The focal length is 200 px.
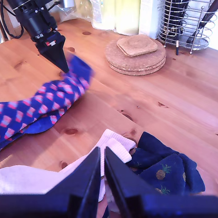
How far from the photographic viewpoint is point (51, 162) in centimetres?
39.2

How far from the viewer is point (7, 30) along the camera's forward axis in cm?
77.2

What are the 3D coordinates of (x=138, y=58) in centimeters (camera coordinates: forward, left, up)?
(59.3, -8.3, 14.5)

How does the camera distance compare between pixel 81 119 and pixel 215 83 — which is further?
pixel 215 83

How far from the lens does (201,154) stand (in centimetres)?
40.3

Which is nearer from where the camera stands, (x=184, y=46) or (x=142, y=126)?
(x=142, y=126)

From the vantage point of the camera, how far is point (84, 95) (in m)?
0.533

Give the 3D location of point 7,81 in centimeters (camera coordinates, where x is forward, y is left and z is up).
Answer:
(58.3, 29.2, 7.9)

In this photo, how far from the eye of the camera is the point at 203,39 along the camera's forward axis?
661 mm

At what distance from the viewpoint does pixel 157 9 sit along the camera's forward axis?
2.165ft

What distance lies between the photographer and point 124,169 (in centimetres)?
9.9

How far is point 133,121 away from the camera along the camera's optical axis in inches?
18.39

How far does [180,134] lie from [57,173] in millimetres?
259

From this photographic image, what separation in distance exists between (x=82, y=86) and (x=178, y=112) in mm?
231

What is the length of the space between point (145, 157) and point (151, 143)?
1.30 inches

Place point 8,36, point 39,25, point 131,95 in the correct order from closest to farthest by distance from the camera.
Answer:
point 39,25, point 131,95, point 8,36

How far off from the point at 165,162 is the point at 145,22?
52.7 cm

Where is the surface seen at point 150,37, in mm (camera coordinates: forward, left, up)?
(657, -130, 223)

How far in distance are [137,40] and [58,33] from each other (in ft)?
0.996

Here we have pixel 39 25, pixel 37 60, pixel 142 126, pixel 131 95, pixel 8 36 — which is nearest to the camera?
pixel 39 25

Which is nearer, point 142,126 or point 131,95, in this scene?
point 142,126

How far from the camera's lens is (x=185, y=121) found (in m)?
0.465

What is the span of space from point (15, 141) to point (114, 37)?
52.4 centimetres
